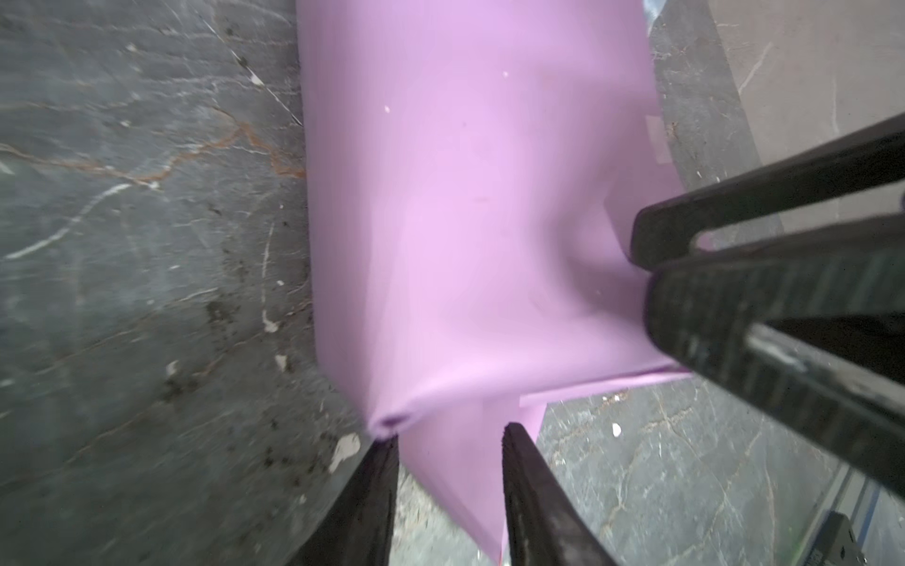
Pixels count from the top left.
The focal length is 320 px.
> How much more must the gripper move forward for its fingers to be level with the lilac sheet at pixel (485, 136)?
2.0 centimeters
